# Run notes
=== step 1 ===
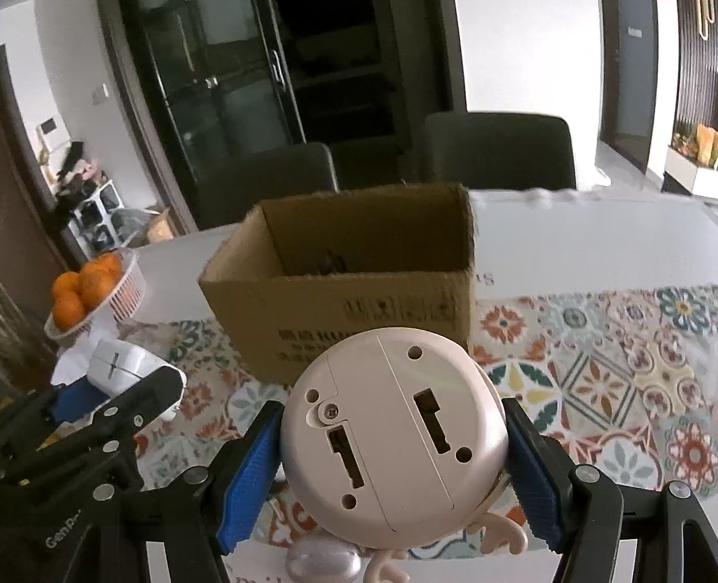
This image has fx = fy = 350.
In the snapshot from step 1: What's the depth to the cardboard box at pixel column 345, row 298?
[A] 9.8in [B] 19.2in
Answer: [A]
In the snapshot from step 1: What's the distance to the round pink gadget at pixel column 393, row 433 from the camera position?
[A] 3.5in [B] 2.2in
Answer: [A]
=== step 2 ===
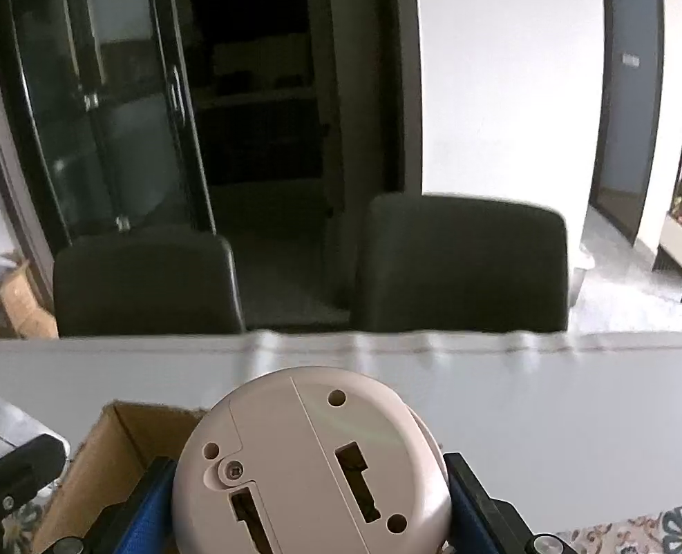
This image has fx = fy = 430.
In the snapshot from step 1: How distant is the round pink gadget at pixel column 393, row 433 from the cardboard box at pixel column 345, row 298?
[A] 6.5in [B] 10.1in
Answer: [A]
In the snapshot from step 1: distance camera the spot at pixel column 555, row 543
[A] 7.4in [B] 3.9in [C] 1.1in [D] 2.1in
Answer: [D]
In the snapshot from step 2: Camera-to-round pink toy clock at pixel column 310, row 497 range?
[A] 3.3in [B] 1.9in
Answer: [A]
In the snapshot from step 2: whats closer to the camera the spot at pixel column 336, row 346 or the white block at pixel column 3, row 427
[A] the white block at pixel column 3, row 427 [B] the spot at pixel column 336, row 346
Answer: [A]
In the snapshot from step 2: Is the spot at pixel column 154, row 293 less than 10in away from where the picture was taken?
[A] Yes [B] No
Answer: [B]
